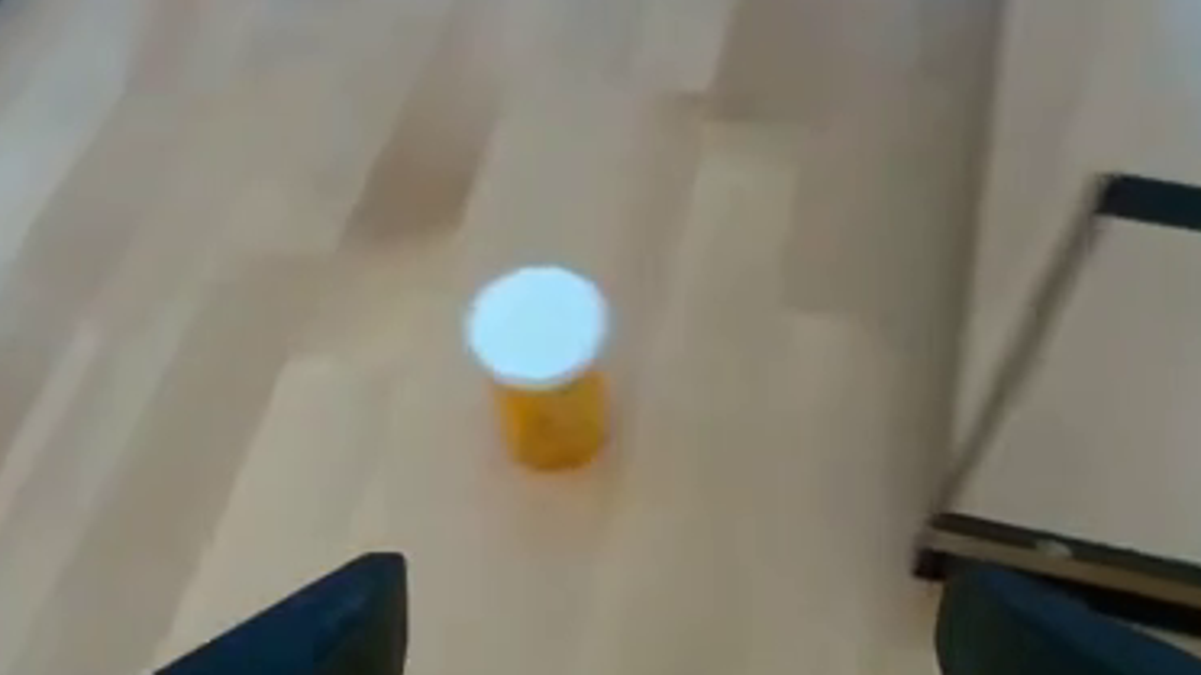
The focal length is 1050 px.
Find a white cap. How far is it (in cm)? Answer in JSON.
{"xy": [540, 308], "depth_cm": 34.0}
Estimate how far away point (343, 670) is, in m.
0.087
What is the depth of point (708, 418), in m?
0.392
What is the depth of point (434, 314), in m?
0.425
